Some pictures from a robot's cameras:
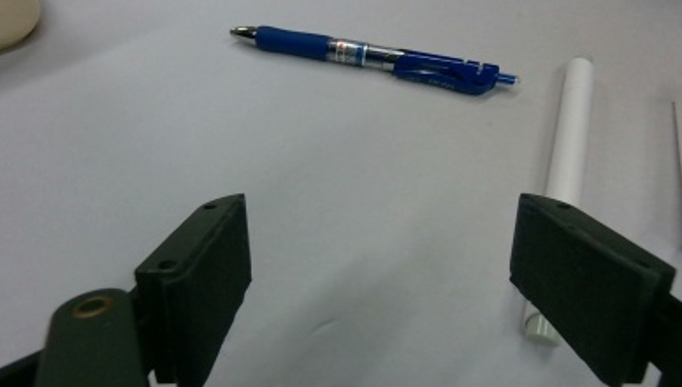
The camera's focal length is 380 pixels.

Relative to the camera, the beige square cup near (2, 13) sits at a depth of 191 mm.
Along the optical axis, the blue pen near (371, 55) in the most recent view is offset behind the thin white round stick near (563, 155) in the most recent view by 28 mm.
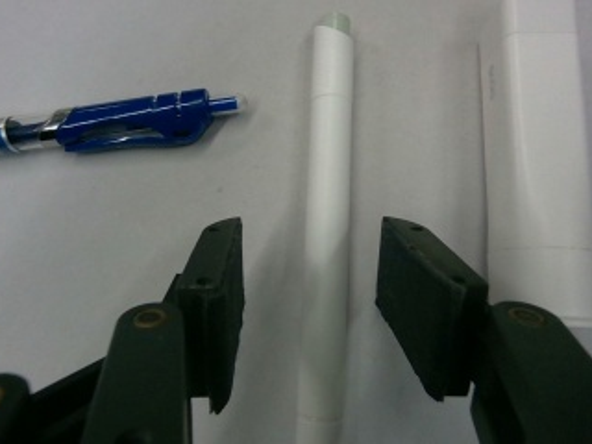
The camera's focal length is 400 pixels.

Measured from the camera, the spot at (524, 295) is 102 mm away.
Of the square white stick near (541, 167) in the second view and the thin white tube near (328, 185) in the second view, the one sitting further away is the thin white tube.
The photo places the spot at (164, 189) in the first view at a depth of 163 mm.
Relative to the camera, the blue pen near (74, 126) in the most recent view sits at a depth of 127 mm.
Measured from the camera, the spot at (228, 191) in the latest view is 133 mm away.
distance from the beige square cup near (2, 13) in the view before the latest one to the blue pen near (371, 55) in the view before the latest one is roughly 184 mm
